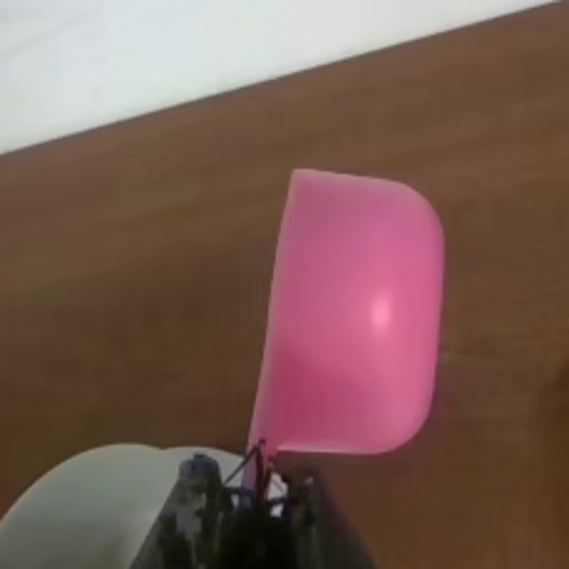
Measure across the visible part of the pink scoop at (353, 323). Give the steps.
True size ≈ 3.6 cm
Edge pixels: (336, 450), (374, 179)
Apparent size = sqrt((374 - 336)^2 + (450 - 179)^2) = 274 px
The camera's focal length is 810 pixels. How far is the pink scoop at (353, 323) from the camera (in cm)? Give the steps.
Depth = focal length * true size / apparent size = 810 * 3.6 / 274 = 10.6 cm
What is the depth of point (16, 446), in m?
0.483
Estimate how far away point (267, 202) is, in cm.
52.3
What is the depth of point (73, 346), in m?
0.513
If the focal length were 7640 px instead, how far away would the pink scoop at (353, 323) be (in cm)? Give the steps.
Depth = focal length * true size / apparent size = 7640 * 3.6 / 274 = 100.4 cm
